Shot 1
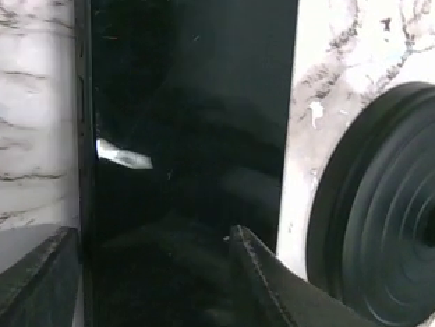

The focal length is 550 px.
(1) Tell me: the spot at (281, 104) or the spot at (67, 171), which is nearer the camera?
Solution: The spot at (67, 171).
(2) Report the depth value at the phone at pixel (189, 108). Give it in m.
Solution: About 0.15 meters.
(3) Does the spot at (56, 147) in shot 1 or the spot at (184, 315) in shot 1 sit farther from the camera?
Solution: The spot at (184, 315) in shot 1.
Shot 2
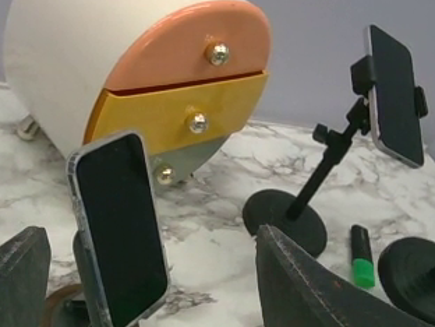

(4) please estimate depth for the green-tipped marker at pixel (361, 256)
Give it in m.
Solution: About 0.70 meters.
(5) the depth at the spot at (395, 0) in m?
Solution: About 0.81 meters.
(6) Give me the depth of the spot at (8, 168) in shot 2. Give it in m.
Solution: About 0.59 meters.
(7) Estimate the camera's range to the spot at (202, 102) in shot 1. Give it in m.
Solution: About 0.16 meters.
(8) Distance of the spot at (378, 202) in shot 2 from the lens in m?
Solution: About 0.84 meters.
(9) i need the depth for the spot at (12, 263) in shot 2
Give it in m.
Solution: About 0.11 meters.
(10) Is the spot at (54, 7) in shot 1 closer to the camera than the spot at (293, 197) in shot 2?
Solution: Yes.
